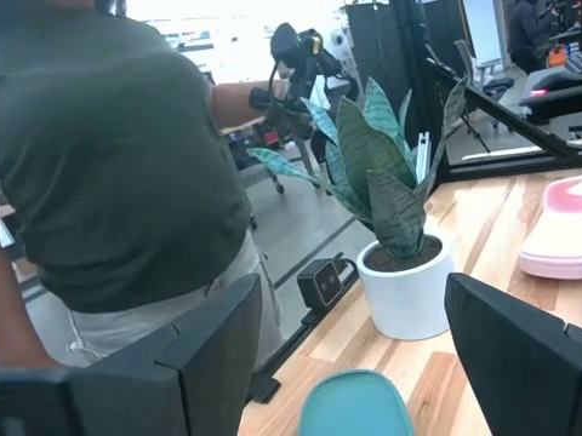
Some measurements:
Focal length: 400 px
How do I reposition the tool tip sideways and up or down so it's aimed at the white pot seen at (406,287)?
Shift 7.0 cm to the right and 12.8 cm down.
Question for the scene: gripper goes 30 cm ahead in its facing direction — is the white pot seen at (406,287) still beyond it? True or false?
False
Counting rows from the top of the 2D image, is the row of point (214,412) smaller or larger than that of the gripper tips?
The row number is larger for point (214,412).
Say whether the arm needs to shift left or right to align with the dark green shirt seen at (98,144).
Left for the dark green shirt seen at (98,144).
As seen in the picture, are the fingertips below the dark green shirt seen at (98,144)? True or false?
True.
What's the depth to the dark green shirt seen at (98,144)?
45.5 cm or so.
